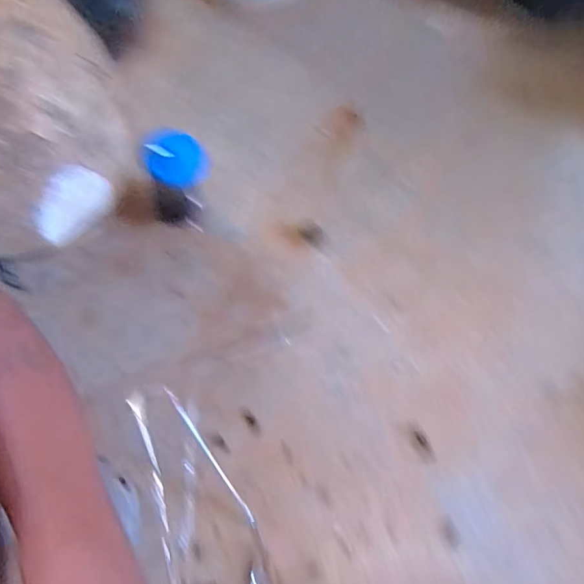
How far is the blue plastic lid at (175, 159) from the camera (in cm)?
57.2
